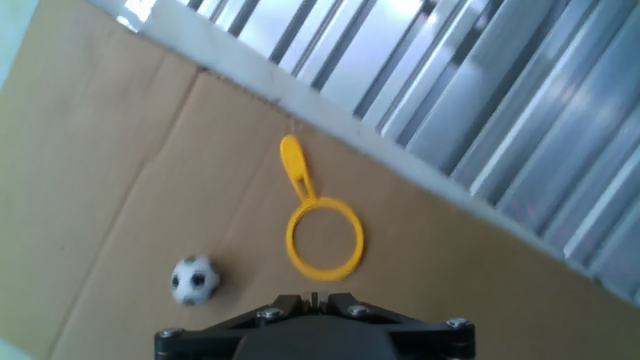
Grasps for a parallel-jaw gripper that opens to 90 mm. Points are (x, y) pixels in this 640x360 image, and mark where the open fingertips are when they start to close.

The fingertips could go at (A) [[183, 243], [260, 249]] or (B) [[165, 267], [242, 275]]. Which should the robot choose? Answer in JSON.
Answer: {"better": "B", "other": "slips"}

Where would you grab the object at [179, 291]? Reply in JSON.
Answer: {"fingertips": [[184, 245], [222, 306]]}

